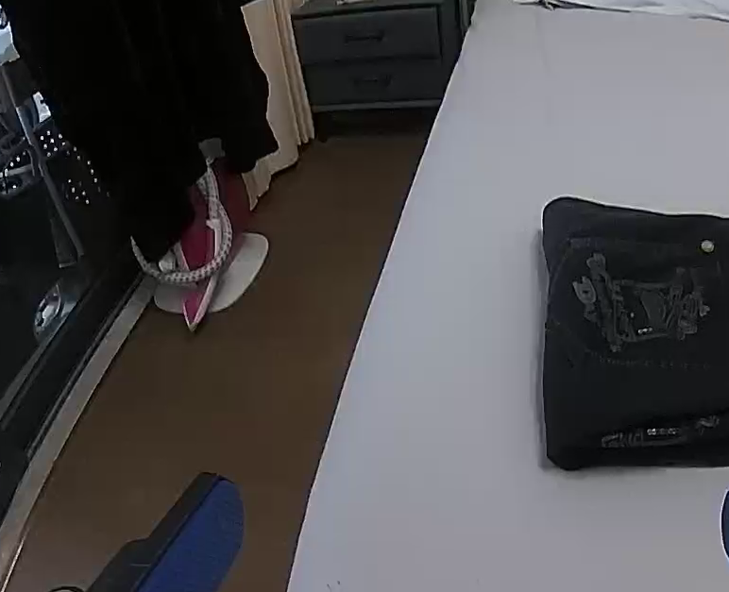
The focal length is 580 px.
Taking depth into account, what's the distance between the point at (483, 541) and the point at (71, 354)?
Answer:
From the point at (483, 541) to the point at (71, 354) it is 54.3 in.
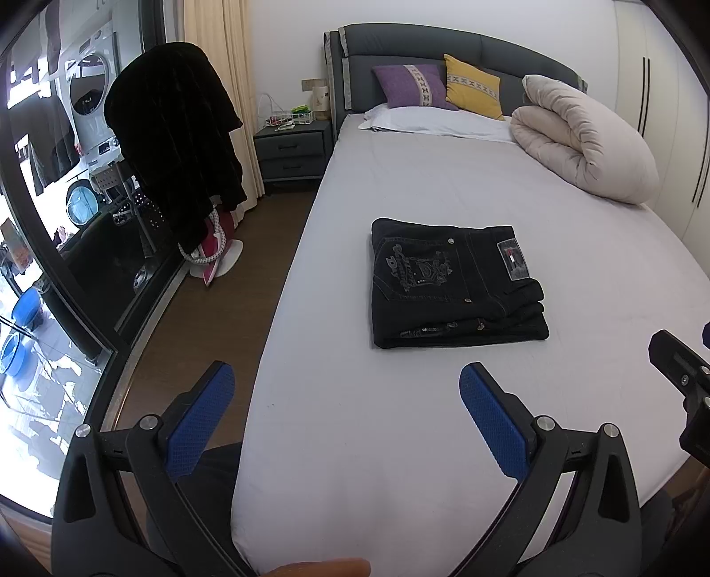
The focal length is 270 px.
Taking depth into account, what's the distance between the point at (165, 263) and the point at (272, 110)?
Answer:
From the point at (165, 263) to the point at (272, 110) it is 55.6 in.
